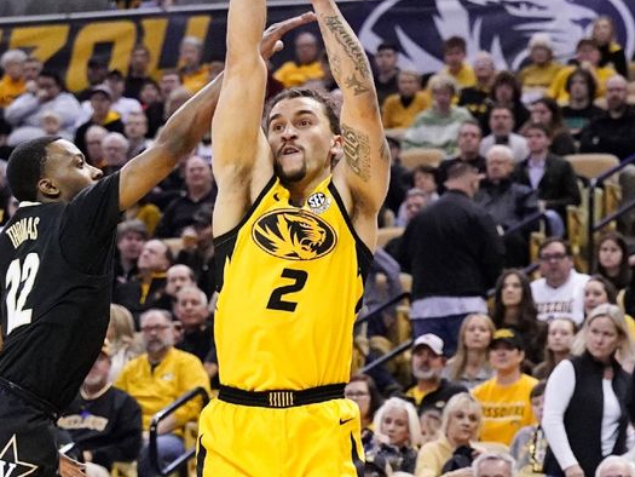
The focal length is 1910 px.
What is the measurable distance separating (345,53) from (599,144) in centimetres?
908

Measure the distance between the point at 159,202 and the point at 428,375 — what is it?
4.47 metres

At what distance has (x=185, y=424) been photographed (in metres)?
12.1

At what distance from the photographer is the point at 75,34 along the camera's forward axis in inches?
783

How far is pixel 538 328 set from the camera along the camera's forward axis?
12458 mm

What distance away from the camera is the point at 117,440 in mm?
11759

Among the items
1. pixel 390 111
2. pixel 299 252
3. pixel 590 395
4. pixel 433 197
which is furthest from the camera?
pixel 390 111

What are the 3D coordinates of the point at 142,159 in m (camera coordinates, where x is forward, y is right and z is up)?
(6.49, -0.60, 0.27)

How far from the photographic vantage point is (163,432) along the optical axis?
12.0m

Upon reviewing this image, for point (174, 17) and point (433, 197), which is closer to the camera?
point (433, 197)

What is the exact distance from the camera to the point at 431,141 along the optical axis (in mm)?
16186

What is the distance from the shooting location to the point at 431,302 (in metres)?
12.9

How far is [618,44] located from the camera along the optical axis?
17695mm

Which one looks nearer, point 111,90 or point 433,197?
point 433,197

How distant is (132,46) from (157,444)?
8.63m

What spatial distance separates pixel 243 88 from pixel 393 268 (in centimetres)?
723

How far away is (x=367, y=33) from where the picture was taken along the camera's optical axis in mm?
18356

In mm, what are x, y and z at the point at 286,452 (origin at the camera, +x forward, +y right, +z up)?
(6296, -103, -701)

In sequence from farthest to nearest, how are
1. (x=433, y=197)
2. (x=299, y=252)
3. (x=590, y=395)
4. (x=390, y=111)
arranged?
(x=390, y=111), (x=433, y=197), (x=590, y=395), (x=299, y=252)

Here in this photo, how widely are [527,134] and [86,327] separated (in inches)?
338

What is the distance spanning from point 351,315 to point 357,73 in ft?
2.79

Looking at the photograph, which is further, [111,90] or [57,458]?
[111,90]

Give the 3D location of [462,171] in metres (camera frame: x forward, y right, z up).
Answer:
(13.33, 1.01, 0.47)
